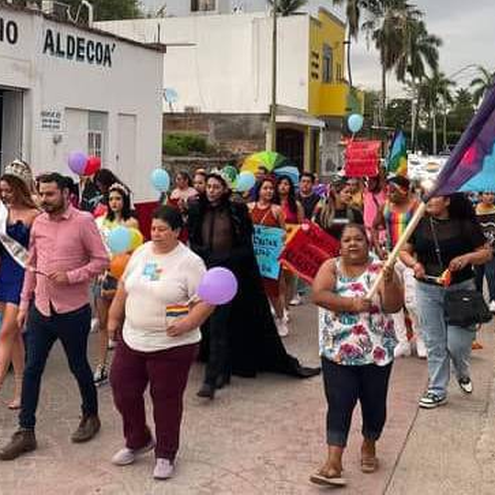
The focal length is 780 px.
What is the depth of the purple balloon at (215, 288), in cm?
406.6
